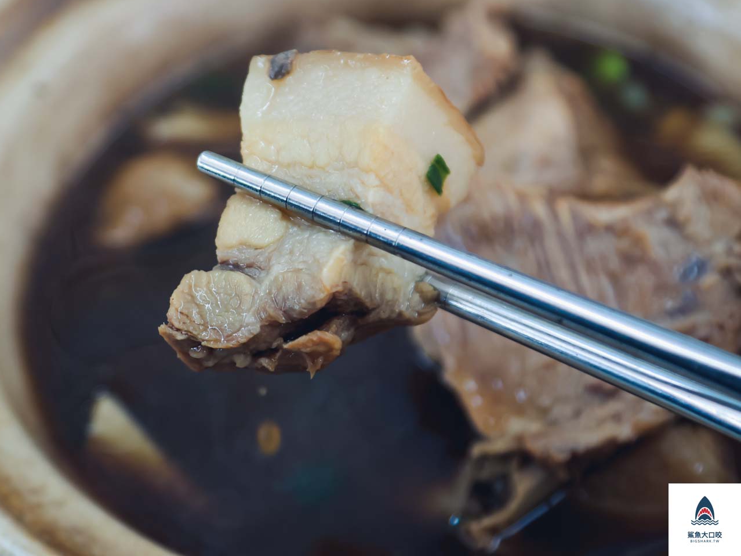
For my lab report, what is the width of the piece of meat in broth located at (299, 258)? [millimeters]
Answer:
39 mm
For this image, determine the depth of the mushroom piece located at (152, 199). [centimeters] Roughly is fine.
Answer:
27 cm
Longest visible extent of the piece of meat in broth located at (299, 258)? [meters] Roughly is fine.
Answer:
0.06 m
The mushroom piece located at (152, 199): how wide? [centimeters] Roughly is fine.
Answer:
2 cm
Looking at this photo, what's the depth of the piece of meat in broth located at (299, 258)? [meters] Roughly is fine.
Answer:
0.18 m
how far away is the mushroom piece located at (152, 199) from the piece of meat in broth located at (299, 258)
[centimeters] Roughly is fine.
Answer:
10 cm
